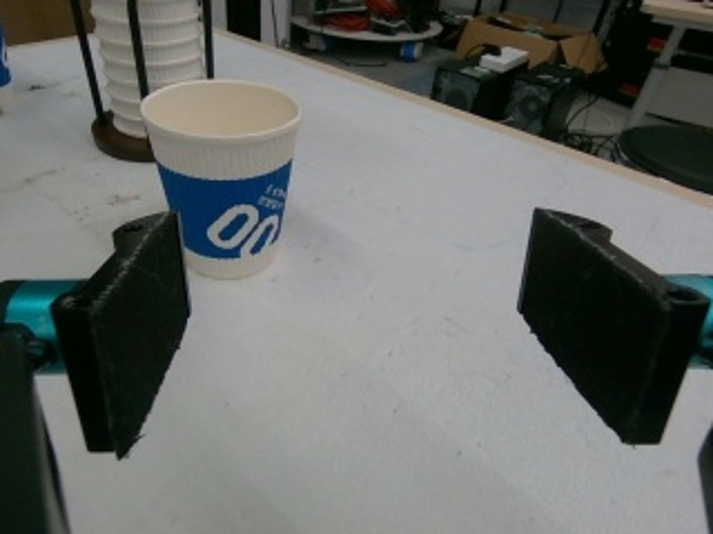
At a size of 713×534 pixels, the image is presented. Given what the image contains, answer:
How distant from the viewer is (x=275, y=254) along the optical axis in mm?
288

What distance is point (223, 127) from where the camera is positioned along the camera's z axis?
274mm

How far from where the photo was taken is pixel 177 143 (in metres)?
0.216

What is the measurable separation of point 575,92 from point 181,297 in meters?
2.020

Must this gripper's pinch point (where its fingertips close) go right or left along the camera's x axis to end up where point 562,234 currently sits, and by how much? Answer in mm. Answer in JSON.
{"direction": "right", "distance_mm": 42}

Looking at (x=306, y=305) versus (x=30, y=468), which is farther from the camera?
(x=306, y=305)

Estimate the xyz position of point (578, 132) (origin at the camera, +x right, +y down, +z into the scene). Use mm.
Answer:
(959, -588, 2185)

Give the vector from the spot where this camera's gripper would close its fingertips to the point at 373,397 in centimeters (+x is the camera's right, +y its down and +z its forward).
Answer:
(0.8, 5.3, 10.9)

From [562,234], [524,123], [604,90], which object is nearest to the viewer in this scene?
[562,234]

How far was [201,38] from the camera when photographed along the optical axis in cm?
37.0

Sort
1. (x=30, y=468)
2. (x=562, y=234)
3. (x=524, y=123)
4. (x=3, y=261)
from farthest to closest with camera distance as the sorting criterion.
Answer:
(x=524, y=123)
(x=3, y=261)
(x=562, y=234)
(x=30, y=468)

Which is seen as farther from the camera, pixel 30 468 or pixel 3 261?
pixel 3 261

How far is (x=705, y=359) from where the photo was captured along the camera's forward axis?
0.083 metres

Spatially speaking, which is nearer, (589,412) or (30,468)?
(30,468)

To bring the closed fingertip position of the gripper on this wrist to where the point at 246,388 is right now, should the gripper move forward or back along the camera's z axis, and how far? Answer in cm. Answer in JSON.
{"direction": "forward", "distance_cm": 10.4}

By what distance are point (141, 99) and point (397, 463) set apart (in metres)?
0.303

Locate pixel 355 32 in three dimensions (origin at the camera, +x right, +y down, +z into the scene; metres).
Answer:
(-0.011, -1.442, 2.966)

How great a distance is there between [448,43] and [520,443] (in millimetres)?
3584

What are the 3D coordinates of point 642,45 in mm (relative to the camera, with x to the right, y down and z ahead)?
(1357, -1057, 2409)

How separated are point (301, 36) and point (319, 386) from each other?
3.263 m

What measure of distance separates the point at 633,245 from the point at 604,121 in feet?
7.874

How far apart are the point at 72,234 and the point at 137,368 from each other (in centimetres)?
25.1

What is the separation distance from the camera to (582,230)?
98mm

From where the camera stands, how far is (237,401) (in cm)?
21.1

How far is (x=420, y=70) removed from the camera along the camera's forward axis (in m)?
3.006

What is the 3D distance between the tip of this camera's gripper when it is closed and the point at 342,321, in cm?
14.7

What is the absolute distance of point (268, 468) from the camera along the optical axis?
189mm
